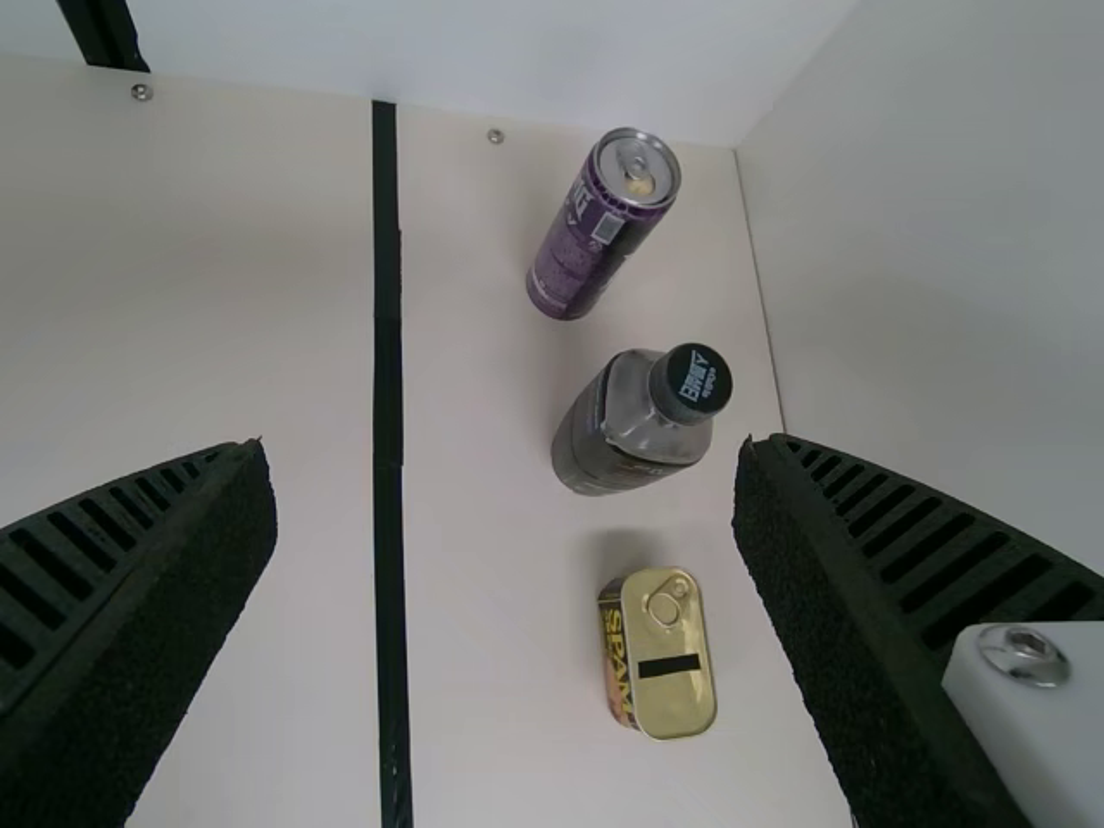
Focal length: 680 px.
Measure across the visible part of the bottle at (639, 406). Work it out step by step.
Real size ≈ 7.9 cm
Edges: (633, 350), (649, 482)
Apparent size = √((649 − 633)² + (482 − 350)²) = 133 px
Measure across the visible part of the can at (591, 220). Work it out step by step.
Real size ≈ 5.4 cm
Edges: (562, 205), (638, 245)
Apparent size = √((638 − 562)² + (245 − 205)²) = 86 px
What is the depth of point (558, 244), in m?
0.445
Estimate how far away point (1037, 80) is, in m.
0.351
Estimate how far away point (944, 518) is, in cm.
8.0
